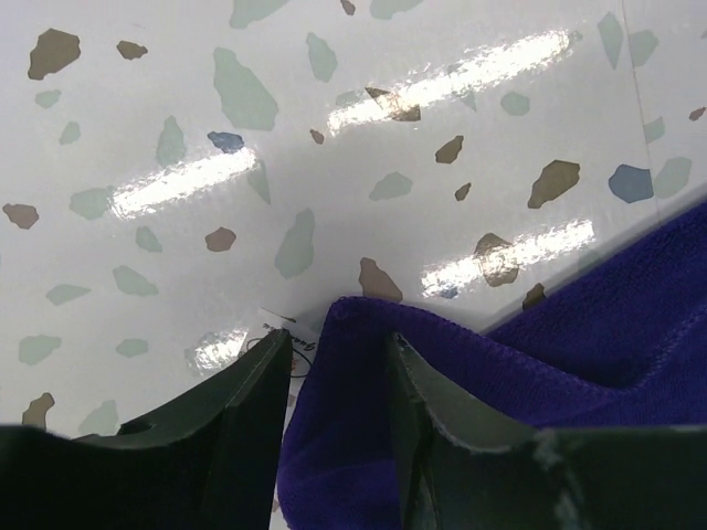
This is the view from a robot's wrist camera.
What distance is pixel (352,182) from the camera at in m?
Looks like 0.139 m.
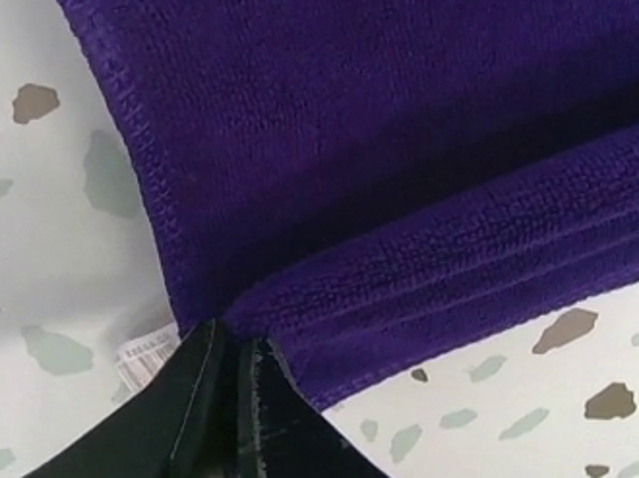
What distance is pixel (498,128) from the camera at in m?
Looks like 0.174 m.
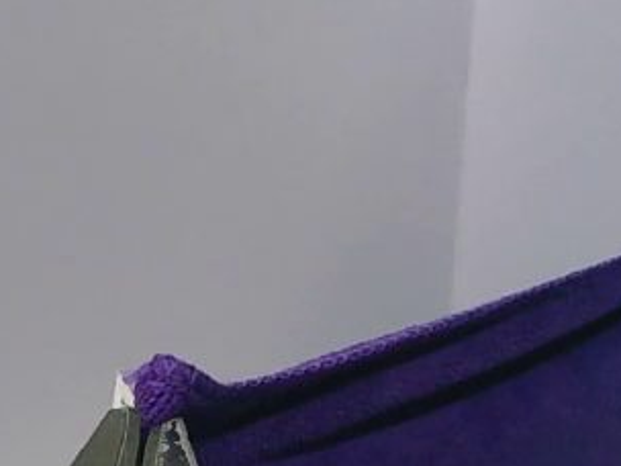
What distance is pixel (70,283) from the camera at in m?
Looks like 0.732 m.
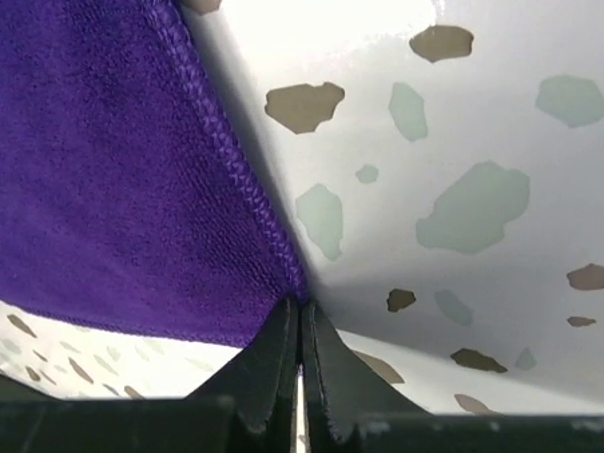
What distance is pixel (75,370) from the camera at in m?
Looks like 0.287 m.
